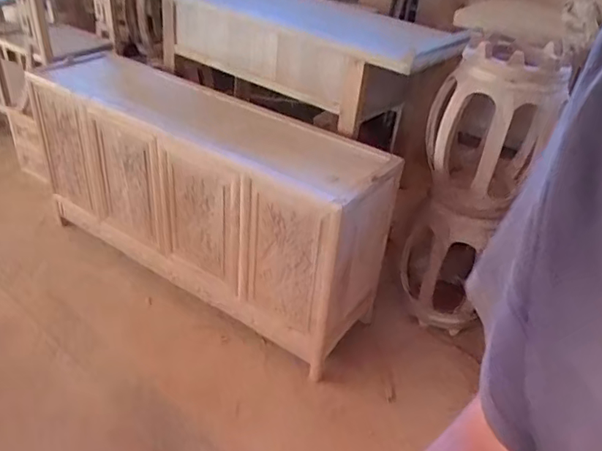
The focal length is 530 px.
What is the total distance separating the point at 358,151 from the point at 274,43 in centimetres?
38.8

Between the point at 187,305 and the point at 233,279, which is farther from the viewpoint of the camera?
the point at 187,305

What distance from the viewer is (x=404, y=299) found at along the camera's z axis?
179.9 centimetres

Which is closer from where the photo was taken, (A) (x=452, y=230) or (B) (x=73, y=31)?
(A) (x=452, y=230)

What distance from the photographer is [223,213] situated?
4.852ft

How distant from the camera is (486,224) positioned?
59.47 inches

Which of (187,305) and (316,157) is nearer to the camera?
(316,157)

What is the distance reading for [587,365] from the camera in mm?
227

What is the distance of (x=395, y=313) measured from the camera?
177.6 cm

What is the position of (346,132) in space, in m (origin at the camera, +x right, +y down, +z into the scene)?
(0.135, -0.277, 1.570)

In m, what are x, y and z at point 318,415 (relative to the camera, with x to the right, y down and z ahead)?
(0.050, 0.534, 1.496)

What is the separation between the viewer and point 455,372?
177.4 centimetres

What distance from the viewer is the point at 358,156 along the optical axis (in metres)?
1.361

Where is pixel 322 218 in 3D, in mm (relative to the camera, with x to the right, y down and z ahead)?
(50, -16, 1252)

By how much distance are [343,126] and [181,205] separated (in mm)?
521

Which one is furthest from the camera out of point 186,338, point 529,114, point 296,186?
point 186,338

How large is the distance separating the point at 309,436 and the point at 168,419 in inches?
15.66

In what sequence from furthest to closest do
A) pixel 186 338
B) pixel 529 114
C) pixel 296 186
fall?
1. pixel 186 338
2. pixel 529 114
3. pixel 296 186

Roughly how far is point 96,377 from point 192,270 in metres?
0.423

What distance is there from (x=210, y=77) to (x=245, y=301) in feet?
2.321

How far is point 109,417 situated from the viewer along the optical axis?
4.891 feet

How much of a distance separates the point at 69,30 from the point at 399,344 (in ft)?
4.984

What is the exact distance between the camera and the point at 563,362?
23.8cm
